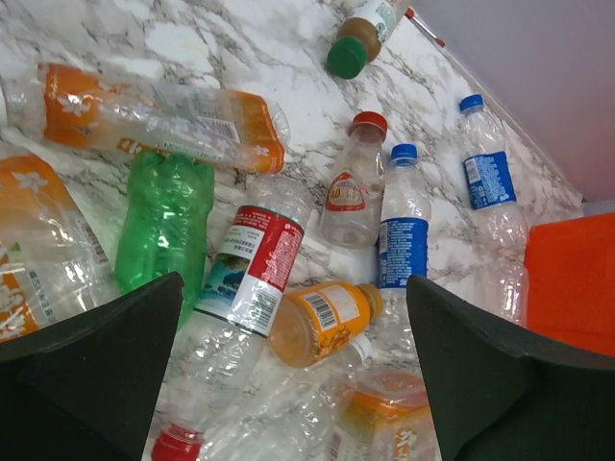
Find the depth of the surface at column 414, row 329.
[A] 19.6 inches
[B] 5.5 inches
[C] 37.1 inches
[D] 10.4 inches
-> [B]
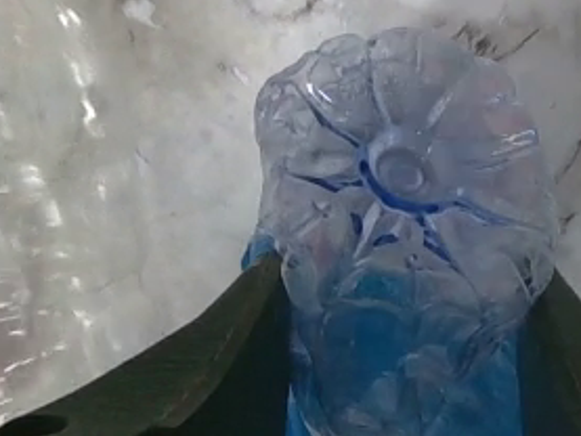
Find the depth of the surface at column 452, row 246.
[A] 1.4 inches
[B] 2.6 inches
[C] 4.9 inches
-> [C]
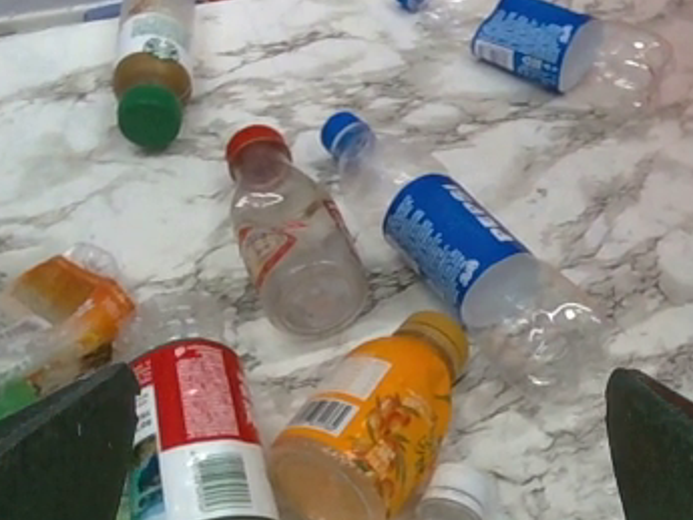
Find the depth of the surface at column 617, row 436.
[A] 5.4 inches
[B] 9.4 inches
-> [A]
